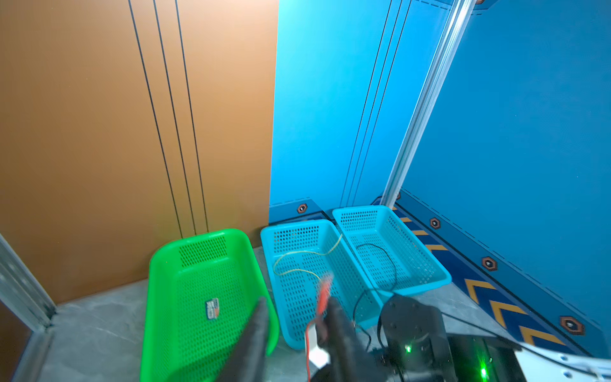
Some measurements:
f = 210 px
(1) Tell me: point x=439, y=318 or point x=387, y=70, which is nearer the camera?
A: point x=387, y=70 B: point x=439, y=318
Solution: B: point x=439, y=318
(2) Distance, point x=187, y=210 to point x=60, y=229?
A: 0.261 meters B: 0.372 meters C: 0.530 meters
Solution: A: 0.261 meters
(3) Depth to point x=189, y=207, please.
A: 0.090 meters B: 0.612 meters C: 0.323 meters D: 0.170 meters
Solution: B: 0.612 meters
